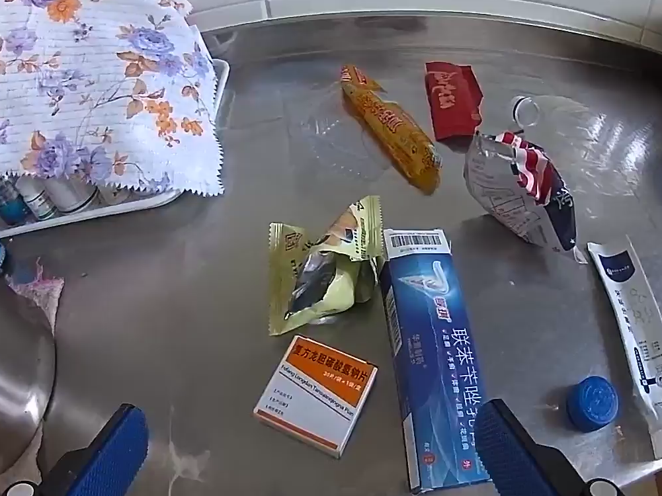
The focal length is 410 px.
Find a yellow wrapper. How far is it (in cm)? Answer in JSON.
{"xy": [319, 278], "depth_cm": 22.7}
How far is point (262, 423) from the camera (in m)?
0.22
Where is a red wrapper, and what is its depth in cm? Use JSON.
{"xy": [454, 96], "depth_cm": 34.5}
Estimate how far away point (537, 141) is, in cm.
32.8
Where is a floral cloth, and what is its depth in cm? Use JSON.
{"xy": [21, 45], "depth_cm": 22.9}
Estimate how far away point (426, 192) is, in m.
0.30
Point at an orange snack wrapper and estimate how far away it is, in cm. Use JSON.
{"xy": [392, 126], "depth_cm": 31.5}
